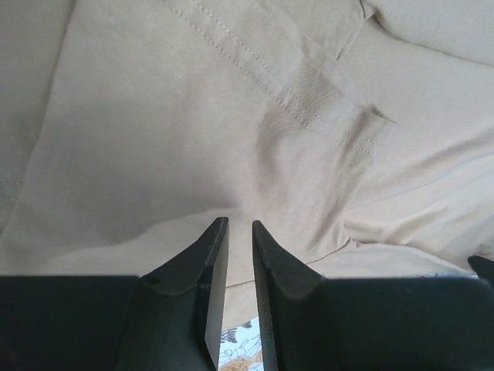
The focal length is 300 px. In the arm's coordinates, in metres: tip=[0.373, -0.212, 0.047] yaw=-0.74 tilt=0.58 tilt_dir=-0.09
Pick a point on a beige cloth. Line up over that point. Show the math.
Beige cloth: at (194, 112)
Spot straight below the gripper: (221, 204)
Gap right in the picture ~ -0.009 m
Gap up in the picture ~ 0.050 m
Picture right, in the arm's axes = (cos(yaw), sin(yaw)) = (cos(-0.74), sin(-0.74)) = (0.738, -0.674)
Picture up, in the arm's axes = (-sin(yaw), cos(yaw)) = (0.674, 0.738)
Move = gap right * picture right + gap up * picture up = -0.009 * (0.738, -0.674) + 0.050 * (0.674, 0.738) = (0.027, 0.043) m
New position = tip + move = (0.373, -0.212) + (0.027, 0.043) = (0.400, -0.169) m
Distance to move = sqrt(0.027**2 + 0.043**2) = 0.051 m
Lined up to begin with (within 0.02 m)? 0.051 >= 0.02, so no
